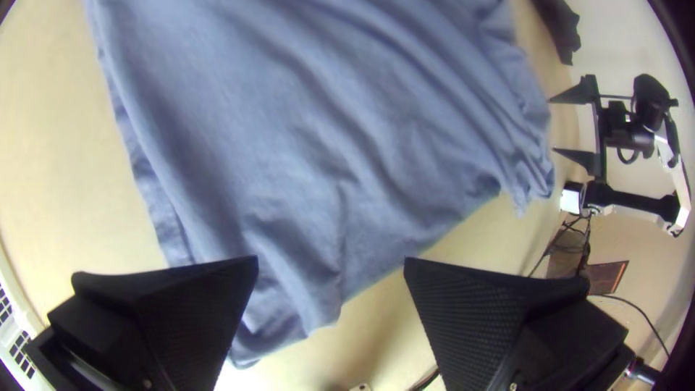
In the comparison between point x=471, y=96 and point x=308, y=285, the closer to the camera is point x=308, y=285.
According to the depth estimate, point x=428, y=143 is 0.217 m from the camera.
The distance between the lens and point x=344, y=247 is 0.204 m.
